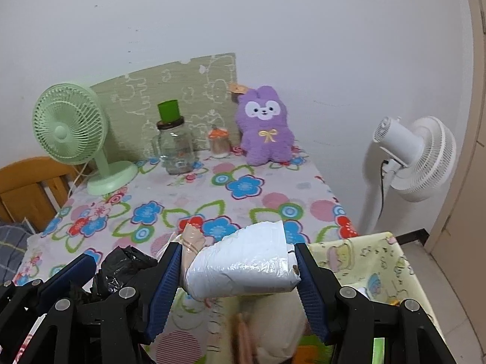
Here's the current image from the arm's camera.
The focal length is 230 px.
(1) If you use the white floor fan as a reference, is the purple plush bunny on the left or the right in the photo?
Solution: left
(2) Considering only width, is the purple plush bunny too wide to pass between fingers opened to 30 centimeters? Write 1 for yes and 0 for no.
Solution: 0
